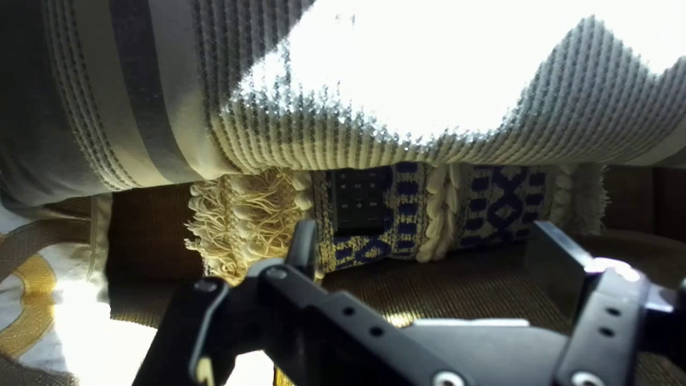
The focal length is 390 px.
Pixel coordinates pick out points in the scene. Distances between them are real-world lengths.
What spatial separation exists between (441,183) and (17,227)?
33.7 cm

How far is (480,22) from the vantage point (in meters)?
0.218

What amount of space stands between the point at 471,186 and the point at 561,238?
0.790 feet

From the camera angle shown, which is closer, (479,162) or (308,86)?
(308,86)

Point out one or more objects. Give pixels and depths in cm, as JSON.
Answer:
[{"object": "dark remote controller", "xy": [358, 203], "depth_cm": 35.8}, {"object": "striped pillow", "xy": [343, 134], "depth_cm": 23.1}]

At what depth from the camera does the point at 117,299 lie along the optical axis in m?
0.369

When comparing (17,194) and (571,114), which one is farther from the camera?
(17,194)

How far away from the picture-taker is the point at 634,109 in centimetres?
24.5

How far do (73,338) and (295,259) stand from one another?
0.823 ft

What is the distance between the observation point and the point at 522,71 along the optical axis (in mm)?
224

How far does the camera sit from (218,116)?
233 millimetres

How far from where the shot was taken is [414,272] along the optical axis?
387mm

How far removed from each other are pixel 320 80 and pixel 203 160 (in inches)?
3.86

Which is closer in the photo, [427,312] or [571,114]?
[571,114]

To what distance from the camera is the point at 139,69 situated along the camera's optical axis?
0.759 ft

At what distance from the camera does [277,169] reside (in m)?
0.343

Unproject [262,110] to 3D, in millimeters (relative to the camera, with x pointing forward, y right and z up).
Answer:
(230, -49, 49)

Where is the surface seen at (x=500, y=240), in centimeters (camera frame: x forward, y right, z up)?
(40.7, 16.0, -4.8)
